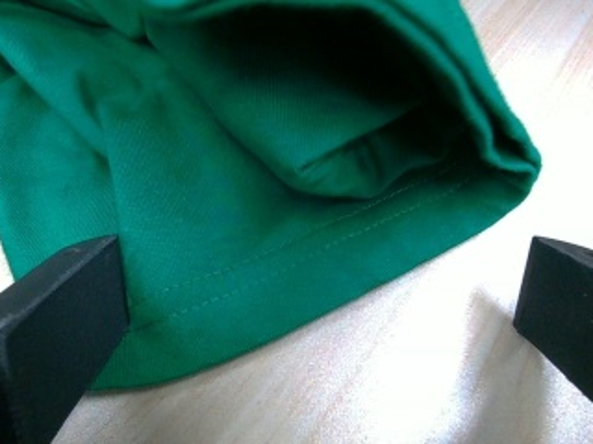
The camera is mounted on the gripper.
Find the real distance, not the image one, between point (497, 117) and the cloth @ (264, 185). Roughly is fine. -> 56 mm.
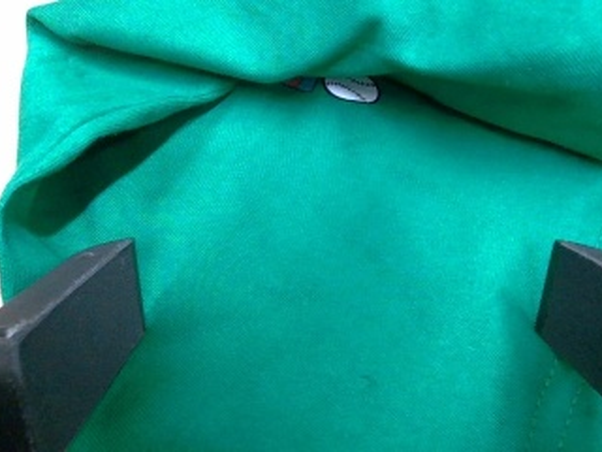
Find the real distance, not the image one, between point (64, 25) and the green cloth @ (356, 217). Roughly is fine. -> 94 mm.
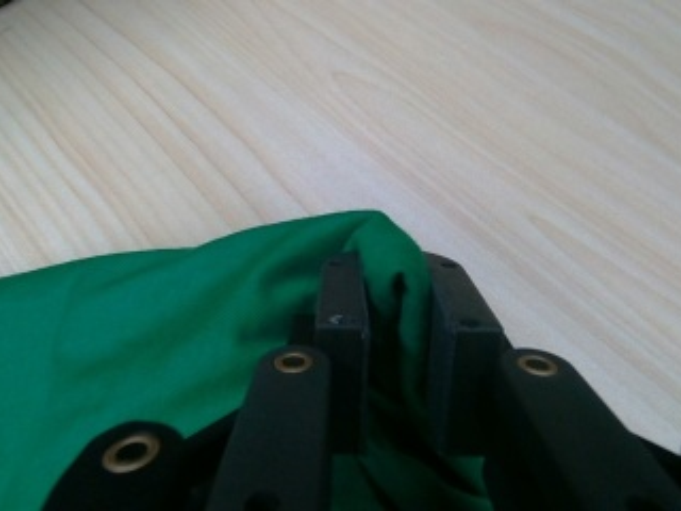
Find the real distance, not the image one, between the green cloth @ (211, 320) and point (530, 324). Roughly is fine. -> 102 mm.
